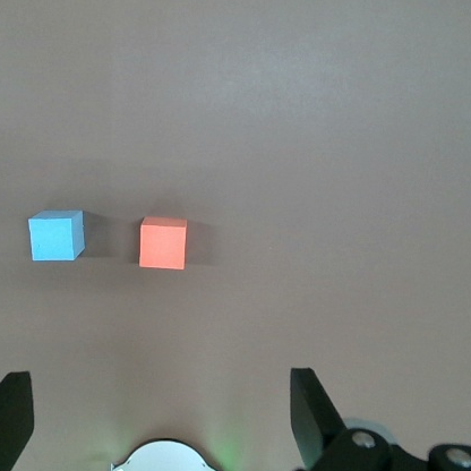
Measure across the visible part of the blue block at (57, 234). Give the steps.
Actual size ~ 7.2 cm
Edge pixels: (31, 236), (83, 234)
Size in pixels = sqrt((83 - 31)**2 + (236 - 234)**2) = 52 px
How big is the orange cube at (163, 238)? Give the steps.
Actual size ~ 7.0 cm
Edge pixels: (162, 267), (164, 217)
Size in pixels = sqrt((164 - 162)**2 + (267 - 217)**2) = 50 px
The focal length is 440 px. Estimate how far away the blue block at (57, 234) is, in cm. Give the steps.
Distance from the camera = focal length * actual size / size in pixels = 440 * 7.2 / 52 = 60.9 cm
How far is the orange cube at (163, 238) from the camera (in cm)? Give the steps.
Distance from the camera = focal length * actual size / size in pixels = 440 * 7.0 / 50 = 61.6 cm
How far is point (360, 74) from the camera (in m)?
0.60
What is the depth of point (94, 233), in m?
0.66
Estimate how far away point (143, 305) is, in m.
0.68
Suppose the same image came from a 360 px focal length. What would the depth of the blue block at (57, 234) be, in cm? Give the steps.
Distance from the camera = focal length * actual size / size in pixels = 360 * 7.2 / 52 = 49.8 cm
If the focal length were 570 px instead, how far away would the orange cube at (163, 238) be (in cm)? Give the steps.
Distance from the camera = focal length * actual size / size in pixels = 570 * 7.0 / 50 = 79.8 cm
